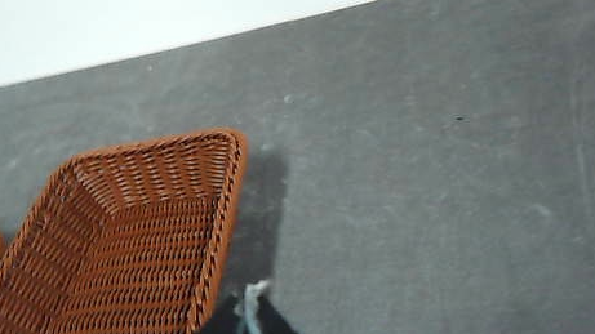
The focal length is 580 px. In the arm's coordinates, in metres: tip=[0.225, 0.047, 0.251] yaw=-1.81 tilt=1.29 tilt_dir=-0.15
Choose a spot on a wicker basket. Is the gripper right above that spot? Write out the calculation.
Wicker basket: at (103, 286)
Going straight down, the gripper lands: below the picture
Offset right in the picture ≈ -0.186 m
Offset up in the picture ≈ 0.242 m
Picture right, in the arm's axes = (cos(yaw), sin(yaw)) = (cos(-1.81), sin(-1.81)) = (-0.237, -0.972)
Picture up, in the arm's axes = (-sin(yaw), cos(yaw)) = (0.972, -0.237)
Move = offset right · picture right + offset up · picture up = -0.186 · (-0.237, -0.972) + 0.242 · (0.972, -0.237) = (0.279, 0.123) m
Target = tip + move = (0.225, 0.047) + (0.279, 0.123) = (0.504, 0.170) m
Length of the move = √(0.279² + 0.123²) = 0.305 m
Lined up (within 0.02 m)? 0.305 ≥ 0.02, so no
